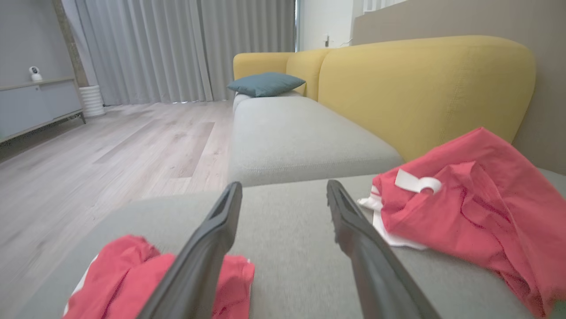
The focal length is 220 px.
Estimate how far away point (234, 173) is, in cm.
64.6
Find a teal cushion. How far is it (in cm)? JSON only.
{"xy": [265, 83], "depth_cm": 162.4}
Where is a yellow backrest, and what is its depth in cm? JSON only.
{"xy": [420, 88], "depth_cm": 65.5}
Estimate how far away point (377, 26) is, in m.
1.34
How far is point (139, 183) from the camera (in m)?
1.19
